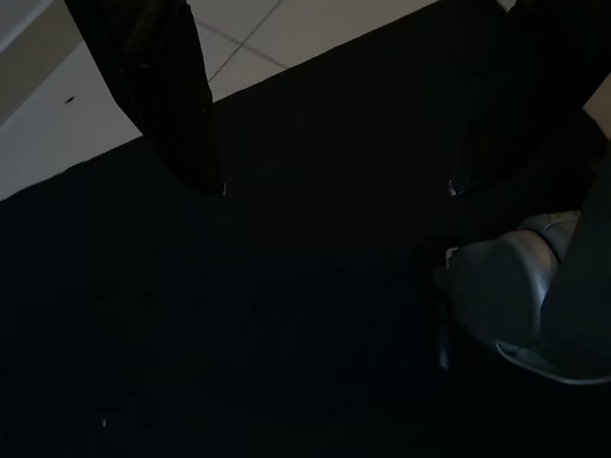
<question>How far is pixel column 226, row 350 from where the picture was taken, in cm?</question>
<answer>57.5 cm</answer>
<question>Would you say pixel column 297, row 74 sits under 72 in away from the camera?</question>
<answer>Yep</answer>
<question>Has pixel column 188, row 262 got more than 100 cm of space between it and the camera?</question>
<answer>Nope</answer>
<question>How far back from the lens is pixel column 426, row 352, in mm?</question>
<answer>534 mm</answer>
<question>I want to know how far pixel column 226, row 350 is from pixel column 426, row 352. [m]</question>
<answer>0.293 m</answer>
